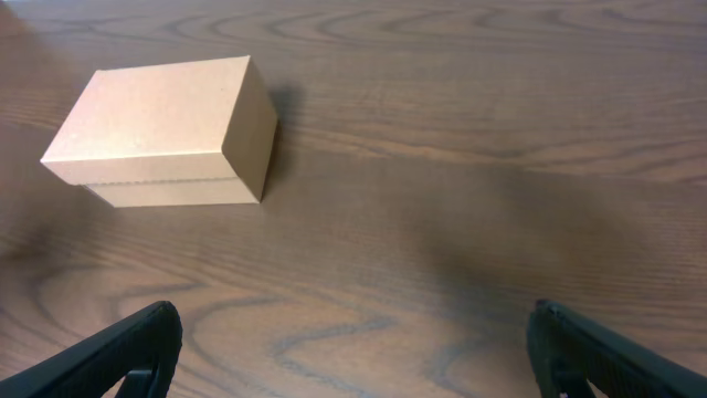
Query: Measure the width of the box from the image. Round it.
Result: I'd say 0.16 m.
